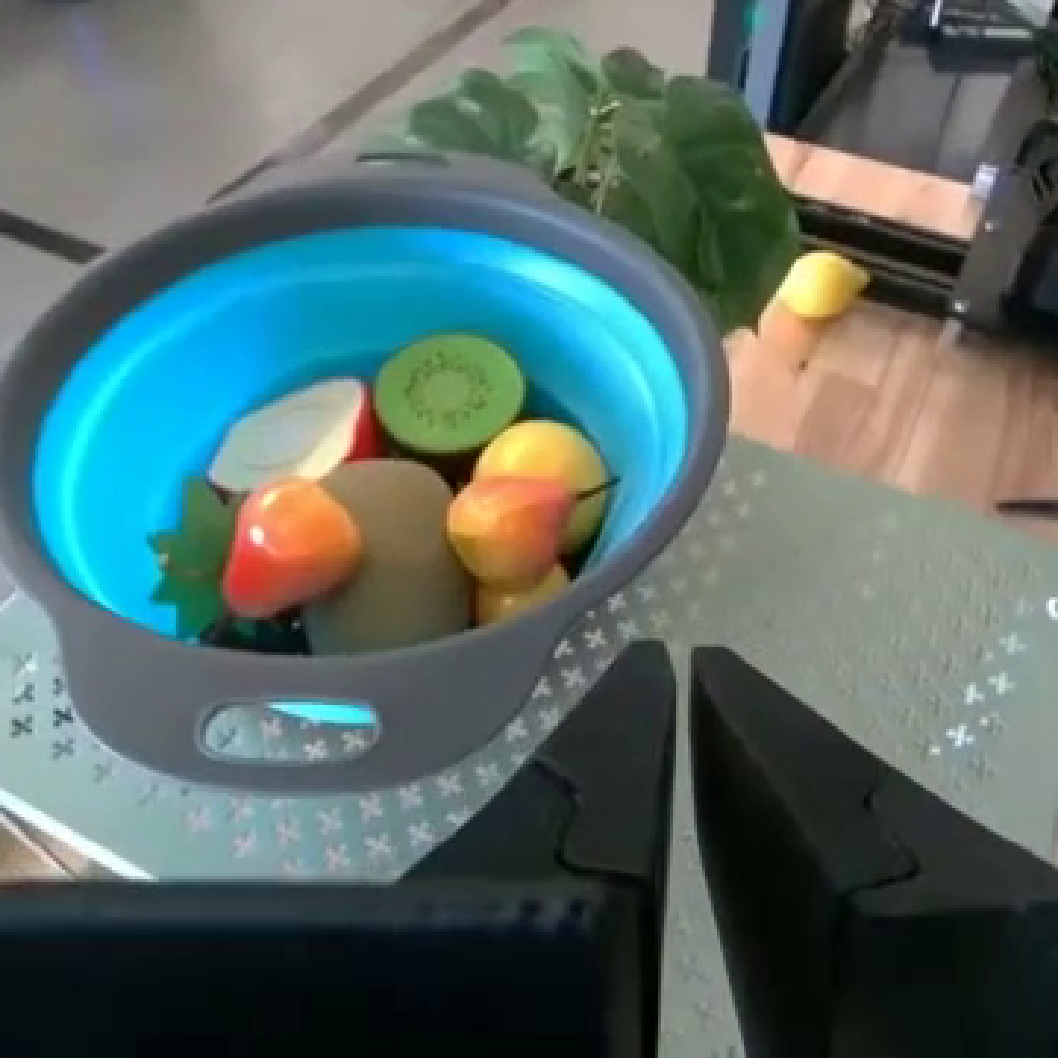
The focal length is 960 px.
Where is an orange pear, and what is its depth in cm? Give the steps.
Position in the image: (298, 545)
Opposite edges: (224, 567), (350, 517)
Apparent size = √((350 − 224)² + (567 − 517)²) = 136 px
Physical size ≈ 3.2 cm
Depth = focal length × physical size / apparent size = 960 × 3.2 / 136 = 22.6 cm
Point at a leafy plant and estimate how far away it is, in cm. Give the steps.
Position in the image: (636, 136)
Opposite edges: (466, 70), (795, 246)
Apparent size = √((795 − 466)² + (246 − 70)²) = 373 px
Physical size ≈ 15.9 cm
Depth = focal length × physical size / apparent size = 960 × 15.9 / 373 = 40.9 cm
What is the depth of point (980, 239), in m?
0.673
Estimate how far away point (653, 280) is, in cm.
29.1
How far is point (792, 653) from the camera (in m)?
0.298
